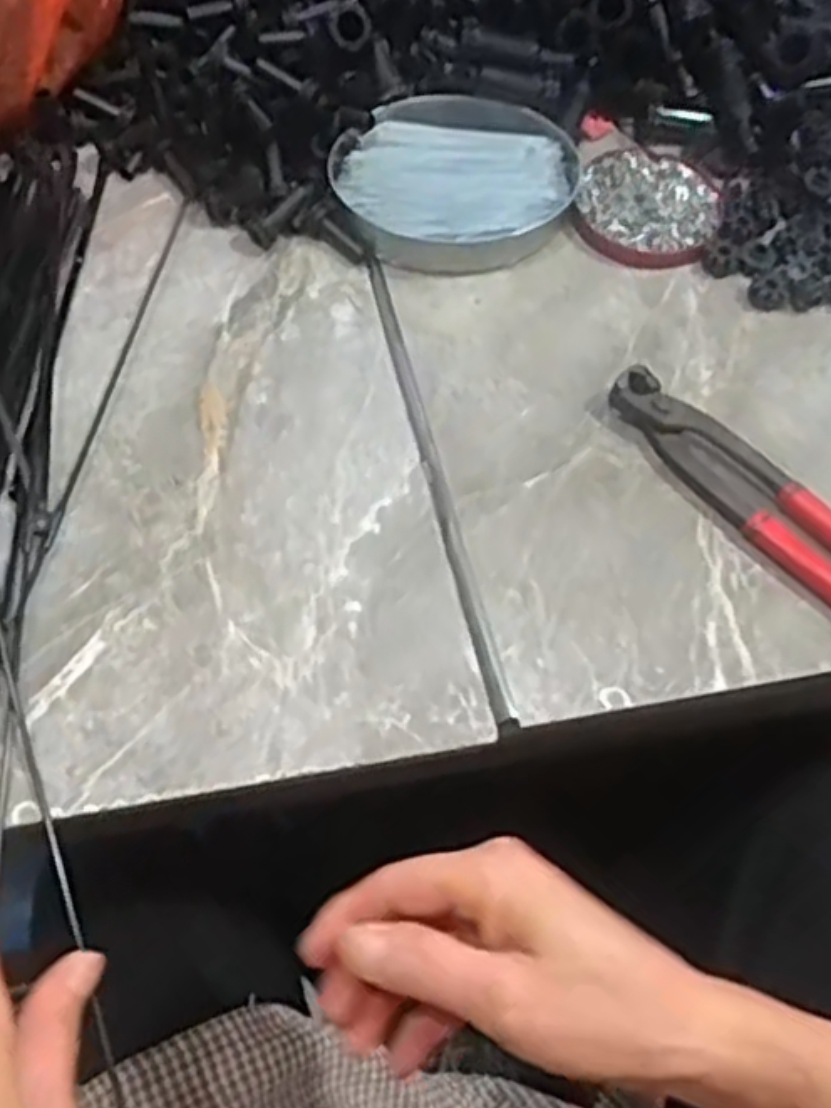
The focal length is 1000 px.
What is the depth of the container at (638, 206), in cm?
55.7
